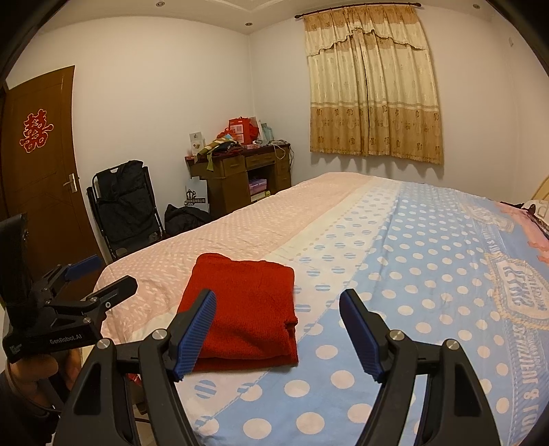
- the spot at x=211, y=132 or the spot at x=127, y=348 in front: The spot at x=127, y=348.
- the spot at x=386, y=74 or the spot at x=297, y=64 in front: The spot at x=386, y=74.
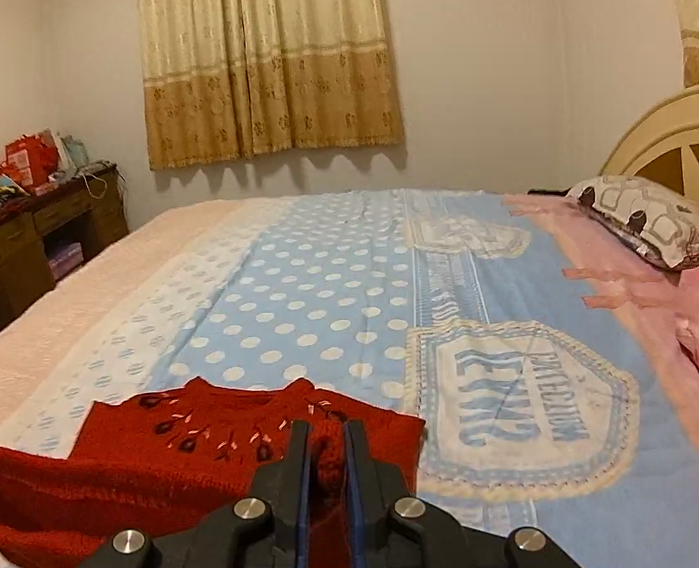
- the spot at x=36, y=452 or the spot at x=80, y=164 in front: The spot at x=36, y=452.
- the spot at x=453, y=238 or the spot at x=431, y=406 in front: The spot at x=431, y=406.
